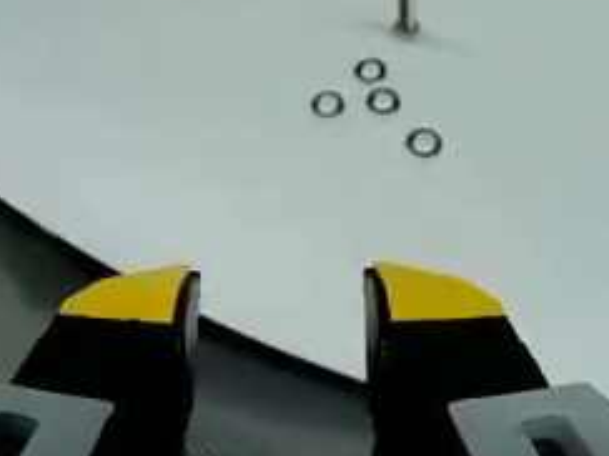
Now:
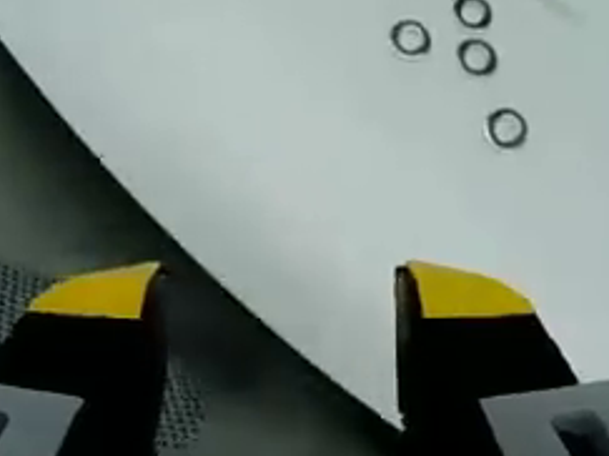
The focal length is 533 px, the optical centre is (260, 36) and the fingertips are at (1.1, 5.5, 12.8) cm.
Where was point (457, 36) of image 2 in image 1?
[363, 91]
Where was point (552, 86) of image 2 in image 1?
[453, 106]
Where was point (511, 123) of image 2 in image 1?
[426, 139]
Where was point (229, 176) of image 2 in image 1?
[209, 250]
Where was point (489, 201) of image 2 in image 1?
[426, 203]
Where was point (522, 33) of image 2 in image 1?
[416, 73]
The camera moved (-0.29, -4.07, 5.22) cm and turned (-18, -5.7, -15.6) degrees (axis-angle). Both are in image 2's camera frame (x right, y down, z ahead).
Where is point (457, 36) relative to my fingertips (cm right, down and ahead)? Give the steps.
Same point in image 1: (363, 91)
Lens distortion: small
Without the rotation = (363, 91) rotated by (18, 5.7, 15.6) degrees = (424, -43)
Disparity in y = -43 - 36 = -79 px
Pixels from centre = -43 - 36 = -79 px
Depth = (focal length * move down - pixels from centre * move ahead) / disparity = (533 * (-4.07) - (-79) * 5.22) / (-79) = (-2169.31 - (-412.38)) / (-79) = -1756.93 / (-79) = 22.2 cm
Right of the camera ~ 8.6 cm
Down from the camera ~ 0.0 cm
From the fingertips = (right, down, depth) - fingertips = (8.6, 0.0, 22.2) - (1.1, 5.5, 12.8) = (7.5, -5.5, 9.4) cm
Would the fingertips close on that exact spot? no
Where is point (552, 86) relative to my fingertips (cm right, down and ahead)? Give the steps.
Same point in image 1: (453, 106)
Lens distortion: significant, but it mostly cancels in the depth
Without the rotation = (453, 106) rotated by (18, 5.7, 15.6) degrees = (509, -3)
Disparity in y = -3 - 86 = -89 px
Pixels from centre = -3 - 36 = -39 px
Depth = (focal length * move down - pixels from centre * move ahead) / disparity = (533 * (-4.07) - (-39) * 5.22) / (-89) = (-2169.31 - (-203.58)) / (-89) = -1965.73 / (-89) = 22.1 cm
Right of the camera ~ 13.6 cm
Down from the camera ~ 2.3 cm
From the fingertips = (right, down, depth) - fingertips = (13.6, 2.3, 22.1) - (1.1, 5.5, 12.8) = (12.5, -3.2, 9.3) cm
Would the fingertips close on that exact spot? no
